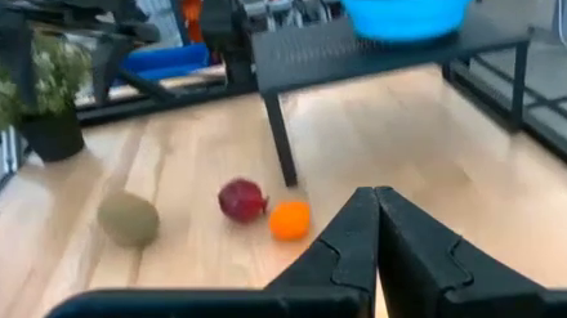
- true width of the brown-green oval fruit at (128, 214): 6.7 cm
- the rough-skinned round orange fruit at (291, 213) grasp width: 4.2 cm
